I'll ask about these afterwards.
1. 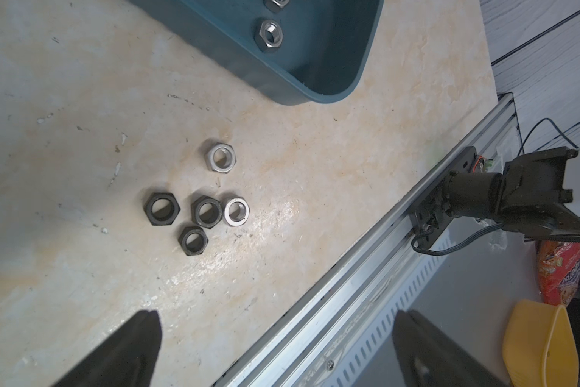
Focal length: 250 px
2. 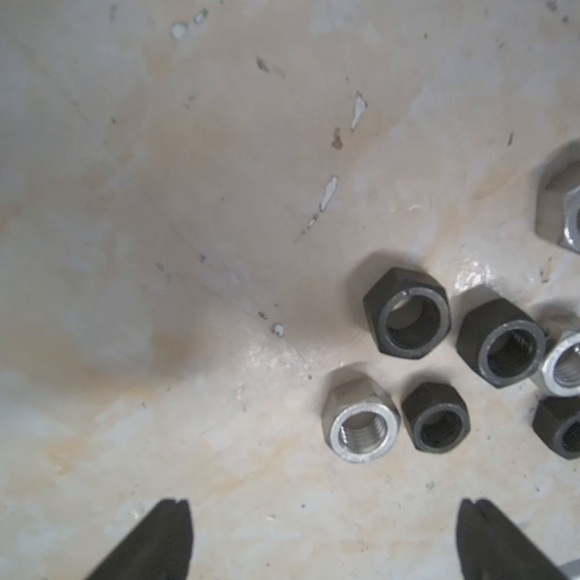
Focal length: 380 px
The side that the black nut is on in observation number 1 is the left.
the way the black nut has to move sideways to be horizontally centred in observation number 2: left.
